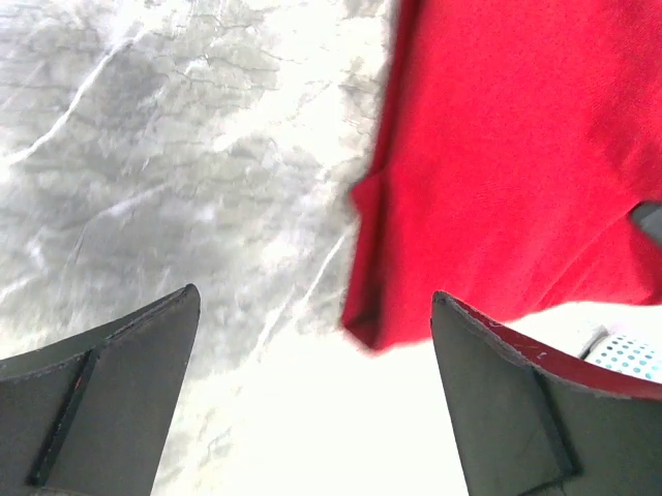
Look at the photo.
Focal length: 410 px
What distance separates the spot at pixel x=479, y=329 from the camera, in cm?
10.4
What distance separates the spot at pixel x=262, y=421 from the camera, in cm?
22.8
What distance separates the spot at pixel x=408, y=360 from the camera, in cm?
28.5
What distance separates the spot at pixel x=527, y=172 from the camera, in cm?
21.7
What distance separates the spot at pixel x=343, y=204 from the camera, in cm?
19.6
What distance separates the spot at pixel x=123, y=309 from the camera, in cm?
15.7
